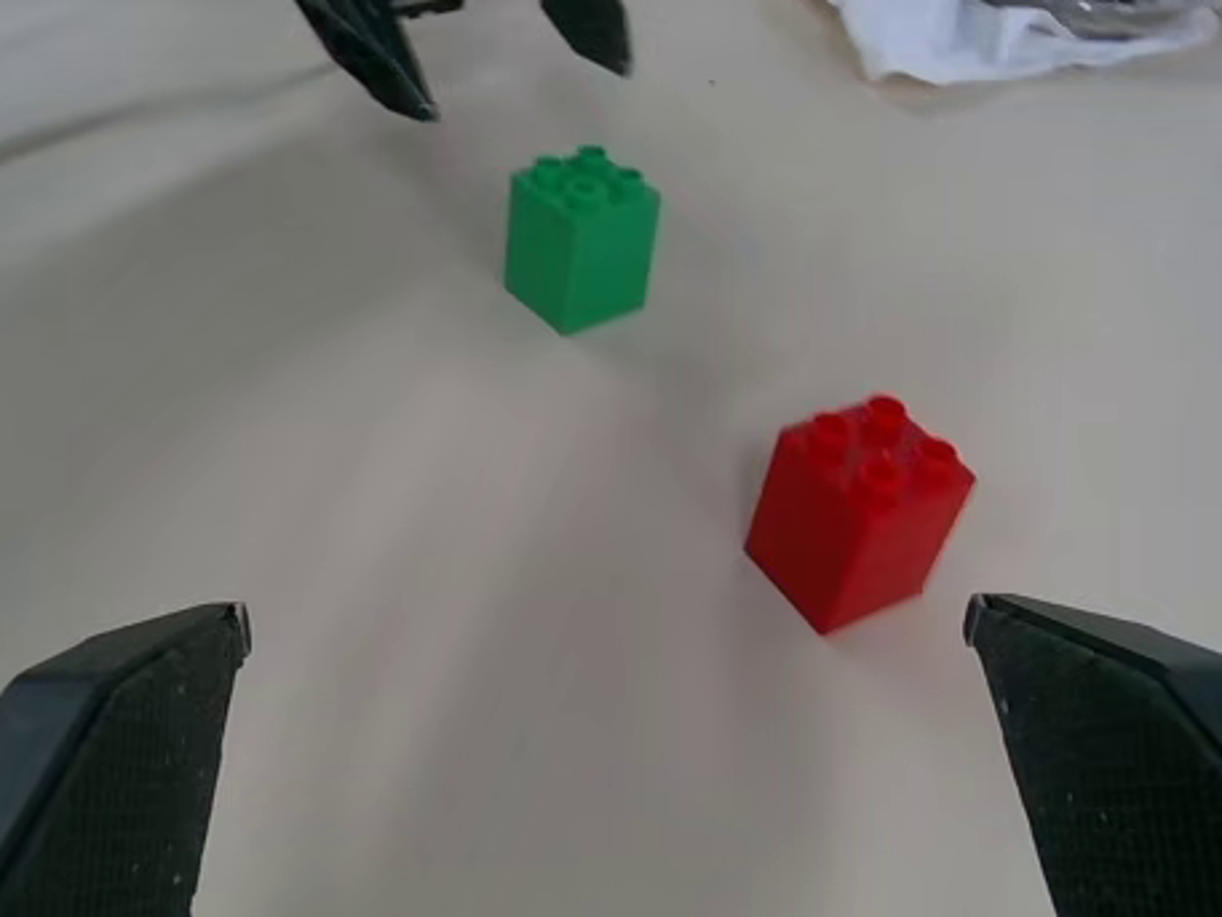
Q: The green cube at pixel [584, 215]: how wide in inches?
A: 1.6
